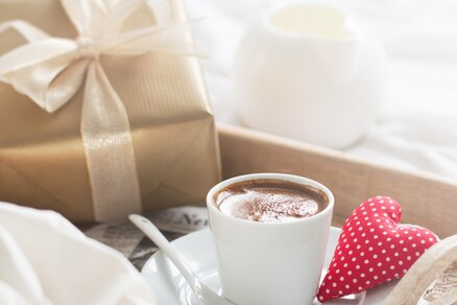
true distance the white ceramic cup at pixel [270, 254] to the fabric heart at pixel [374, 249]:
0.07 m.
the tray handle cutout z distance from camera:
0.81 m.
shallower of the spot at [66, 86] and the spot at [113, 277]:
The spot at [113, 277].
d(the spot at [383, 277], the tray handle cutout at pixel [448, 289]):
0.05 m.
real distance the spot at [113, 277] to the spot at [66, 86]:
0.24 m.
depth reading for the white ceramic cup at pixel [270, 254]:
0.76 m.
